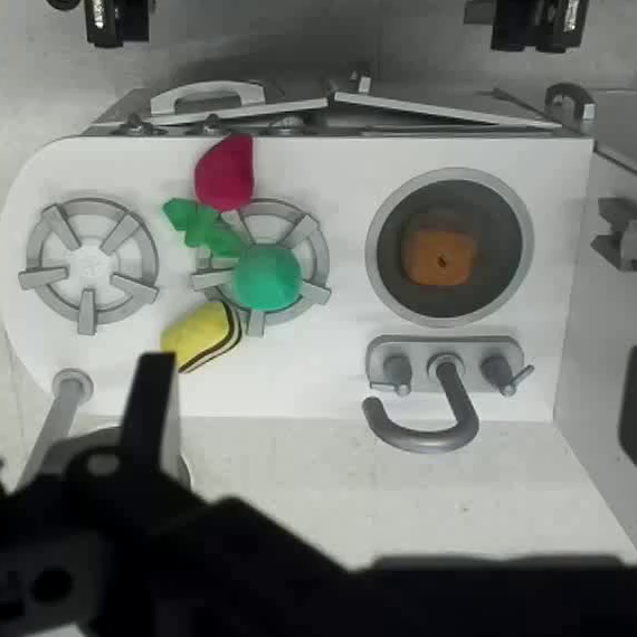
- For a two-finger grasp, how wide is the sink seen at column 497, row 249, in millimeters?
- Approximately 165 mm.
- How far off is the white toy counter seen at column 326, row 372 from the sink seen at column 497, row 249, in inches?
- I get 8.6 in.
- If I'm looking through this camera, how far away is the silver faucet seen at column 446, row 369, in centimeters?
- About 84.1 cm.
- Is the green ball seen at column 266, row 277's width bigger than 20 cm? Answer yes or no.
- No
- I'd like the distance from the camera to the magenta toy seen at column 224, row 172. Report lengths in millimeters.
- The depth is 760 mm.
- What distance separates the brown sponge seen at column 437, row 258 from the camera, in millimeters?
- I'd say 813 mm.
